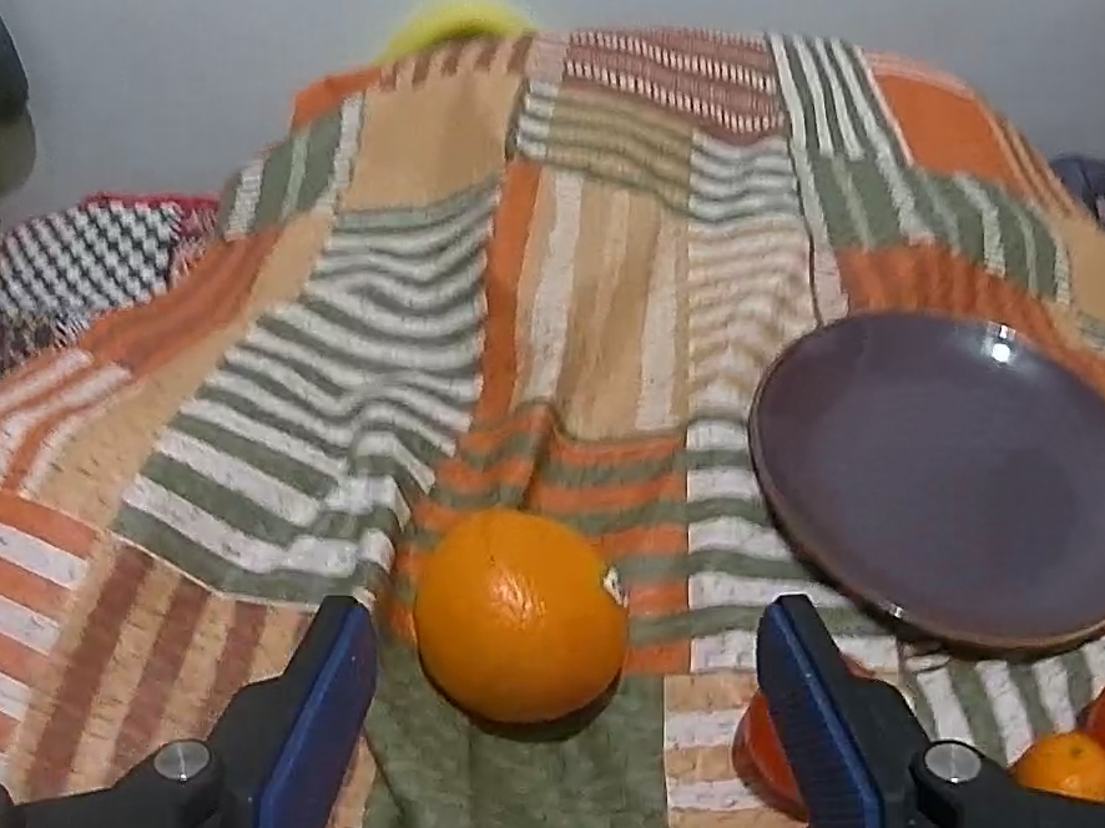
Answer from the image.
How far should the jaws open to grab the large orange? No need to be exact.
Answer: The real-world width of the large orange is close to 6 cm.
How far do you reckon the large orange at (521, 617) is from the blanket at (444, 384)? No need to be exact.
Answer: Between the large orange and the blanket, the distance is 17 cm.
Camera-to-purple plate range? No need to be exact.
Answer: In this image, the depth of the purple plate is roughly 30 cm.
